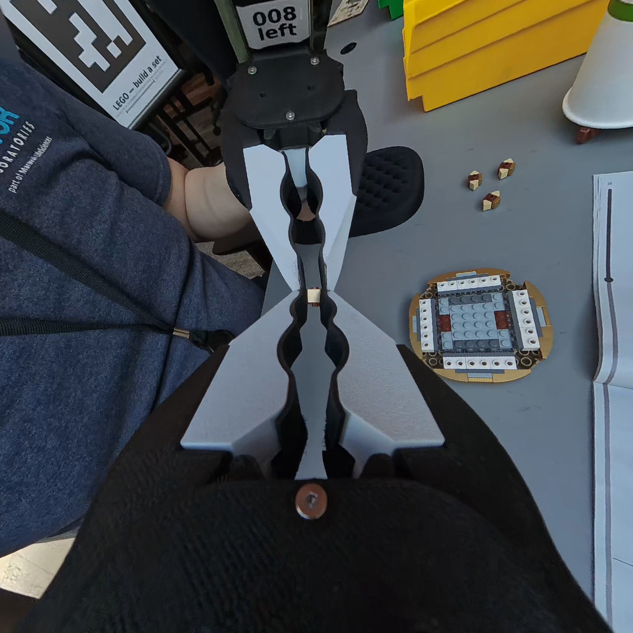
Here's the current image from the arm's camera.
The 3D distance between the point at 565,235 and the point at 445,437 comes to 0.269 m.
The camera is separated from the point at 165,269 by 0.273 m.
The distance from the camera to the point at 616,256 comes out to 0.209 m.
